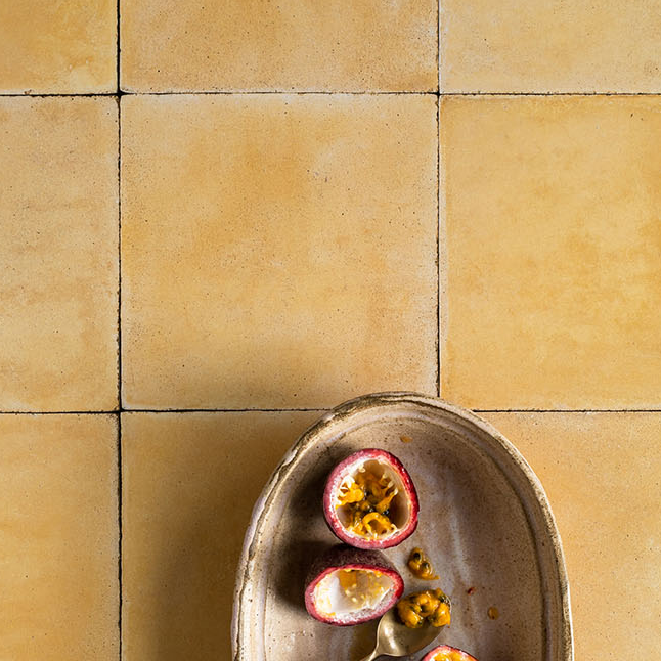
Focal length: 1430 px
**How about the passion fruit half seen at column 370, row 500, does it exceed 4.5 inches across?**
No.

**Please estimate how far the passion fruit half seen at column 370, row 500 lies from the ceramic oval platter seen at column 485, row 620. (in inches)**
4.0

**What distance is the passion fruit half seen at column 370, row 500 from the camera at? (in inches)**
31.2

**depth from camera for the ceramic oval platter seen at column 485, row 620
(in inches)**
32.3

